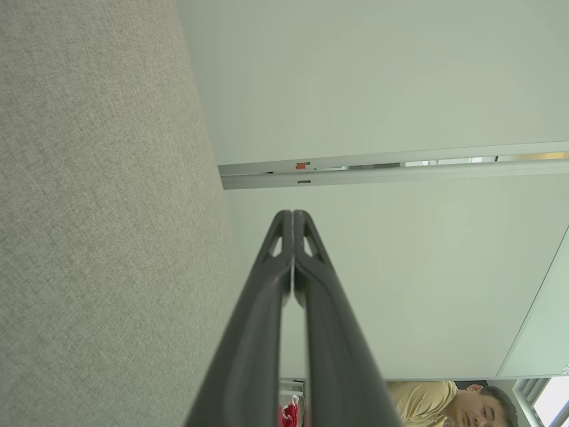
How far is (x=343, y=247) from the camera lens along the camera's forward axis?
90.5 cm

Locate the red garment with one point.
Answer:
[289,413]

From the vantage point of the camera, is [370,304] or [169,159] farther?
[370,304]

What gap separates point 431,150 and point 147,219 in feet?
2.300

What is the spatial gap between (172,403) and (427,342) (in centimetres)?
114.8

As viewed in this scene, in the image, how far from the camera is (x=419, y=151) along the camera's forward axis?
723mm

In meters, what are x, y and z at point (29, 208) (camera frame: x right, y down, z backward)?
(-0.132, -0.002, -0.143)

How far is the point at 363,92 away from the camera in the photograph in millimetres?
655

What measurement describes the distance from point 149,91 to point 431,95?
628 mm

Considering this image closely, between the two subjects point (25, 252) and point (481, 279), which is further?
point (481, 279)

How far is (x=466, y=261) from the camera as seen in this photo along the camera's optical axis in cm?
91.1

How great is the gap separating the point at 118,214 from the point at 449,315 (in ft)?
3.846

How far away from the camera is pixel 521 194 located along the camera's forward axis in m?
0.779

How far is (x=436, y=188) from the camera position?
2.568 feet

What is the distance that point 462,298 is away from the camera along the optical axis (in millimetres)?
1001

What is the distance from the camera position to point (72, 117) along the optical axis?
169mm

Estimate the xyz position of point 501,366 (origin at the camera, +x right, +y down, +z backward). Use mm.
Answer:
(921, 650, -1217)

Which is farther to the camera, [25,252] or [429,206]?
[429,206]
